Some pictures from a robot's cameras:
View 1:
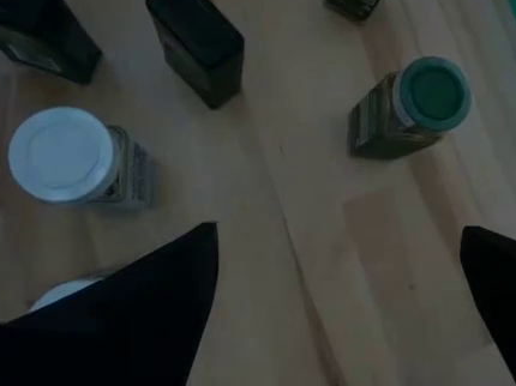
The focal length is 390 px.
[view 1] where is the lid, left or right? left
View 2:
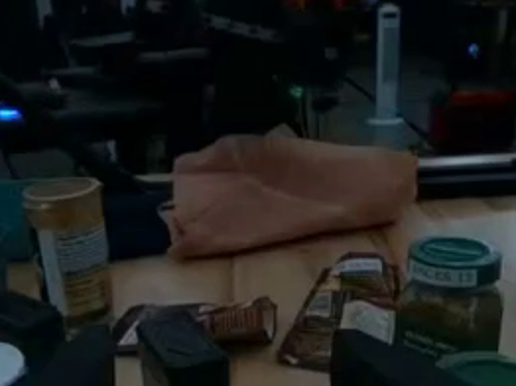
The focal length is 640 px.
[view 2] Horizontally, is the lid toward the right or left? right
